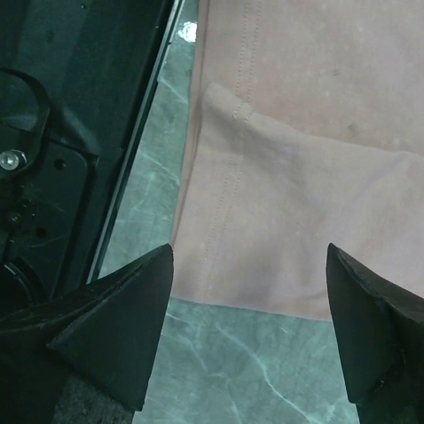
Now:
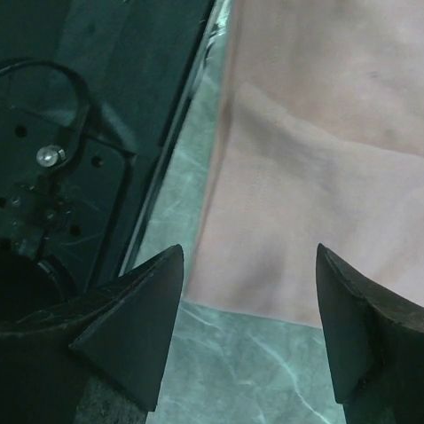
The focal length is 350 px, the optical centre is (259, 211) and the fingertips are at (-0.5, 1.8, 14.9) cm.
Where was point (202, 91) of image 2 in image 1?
[161, 94]
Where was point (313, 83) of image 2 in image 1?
[278, 82]
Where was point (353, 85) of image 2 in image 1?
[316, 83]
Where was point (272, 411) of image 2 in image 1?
[244, 401]
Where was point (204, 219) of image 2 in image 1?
[179, 215]
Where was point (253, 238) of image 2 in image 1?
[227, 232]
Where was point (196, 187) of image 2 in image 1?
[159, 186]
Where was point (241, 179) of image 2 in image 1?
[214, 175]
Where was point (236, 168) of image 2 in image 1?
[208, 164]
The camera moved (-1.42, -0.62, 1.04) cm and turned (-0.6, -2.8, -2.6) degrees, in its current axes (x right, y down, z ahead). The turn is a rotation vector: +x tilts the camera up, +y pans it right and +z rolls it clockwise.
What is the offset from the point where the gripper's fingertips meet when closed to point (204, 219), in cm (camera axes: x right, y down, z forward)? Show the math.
In image 1: (179, 215)
Lens distortion: small
Corrected for the turn = (179, 215) rotated by (0.6, 2.8, 2.6) degrees = (197, 208)
Parallax in y = 208 - 219 = -11 px
Pixels from centre = 208 - 211 = -3 px
Depth = (focal length × move down - pixels from centre × move ahead) / parallax = (350 × (-0.62) - (-3) × 1.04) / (-11) = (-217 - (-3.12)) / (-11) = -213.88 / (-11) = 19.4 cm
Right of the camera = (x - centre x) × depth / focal length = (204 - 259) × 19.4 / 350 = -3.0 cm
Down from the camera = (y - centre y) × depth / focal length = (219 - 211) × 19.4 / 350 = 0.4 cm
Offset = (right, down, depth) - fingertips = (-3.0, 0.4, 19.4) - (-0.5, 1.8, 14.9) = (-2.5, -1.4, 4.5) cm
If I closed now, would that point be between the fingertips? no
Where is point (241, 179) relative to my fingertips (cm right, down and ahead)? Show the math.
In image 1: (214, 175)
Lens distortion: small
Corrected for the turn = (214, 175) rotated by (0.6, 2.8, 2.6) degrees = (233, 170)
Parallax in y = 170 - 179 = -9 px, too small to triangulate
Depth ≈ 19.2 cm
Right of the camera = (x - centre x) × depth / focal length = (241 - 259) × 19.2 / 350 = -1.0 cm
Down from the camera = (y - centre y) × depth / focal length = (179 - 211) × 19.2 / 350 = -1.8 cm
Offset = (right, down, depth) - fingertips = (-1.0, -1.8, 19.2) - (-0.5, 1.8, 14.9) = (-0.5, -3.6, 4.3) cm
If I closed now, would that point be between the fingertips? no
